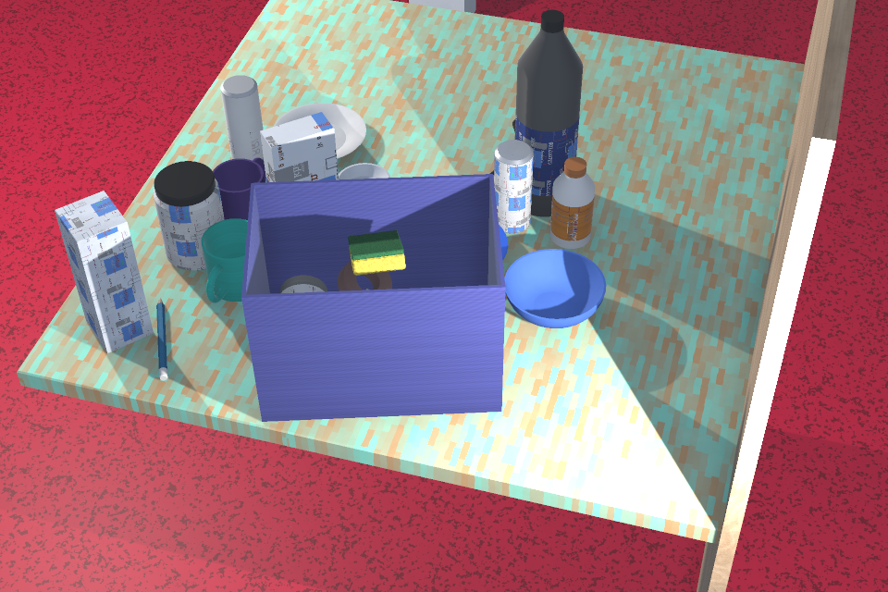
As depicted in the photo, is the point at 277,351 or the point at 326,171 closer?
the point at 277,351

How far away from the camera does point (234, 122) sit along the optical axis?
1.99 m

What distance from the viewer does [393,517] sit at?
2.71 meters

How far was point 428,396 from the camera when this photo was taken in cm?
168.4

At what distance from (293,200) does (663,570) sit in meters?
1.27

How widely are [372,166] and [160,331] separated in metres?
0.42

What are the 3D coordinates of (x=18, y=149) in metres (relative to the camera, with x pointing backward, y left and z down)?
(-3.544, 1.105, -0.380)

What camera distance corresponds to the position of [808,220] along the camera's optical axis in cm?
122.1

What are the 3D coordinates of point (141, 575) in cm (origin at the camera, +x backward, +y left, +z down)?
(-262.5, 58.2, 53.8)

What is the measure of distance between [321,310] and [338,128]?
23.97 inches

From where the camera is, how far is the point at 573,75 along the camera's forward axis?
71.22 inches

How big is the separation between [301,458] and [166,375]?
43.29 inches

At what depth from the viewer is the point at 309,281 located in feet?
5.67

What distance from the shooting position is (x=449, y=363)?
1643 millimetres

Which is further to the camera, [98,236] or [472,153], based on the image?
[472,153]

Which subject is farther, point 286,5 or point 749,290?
point 286,5

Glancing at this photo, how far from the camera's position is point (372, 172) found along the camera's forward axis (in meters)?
2.03

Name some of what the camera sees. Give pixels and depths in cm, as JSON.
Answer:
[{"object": "can", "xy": [513, 184], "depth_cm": 187.3}, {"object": "bowl", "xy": [554, 288], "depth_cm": 185.8}]
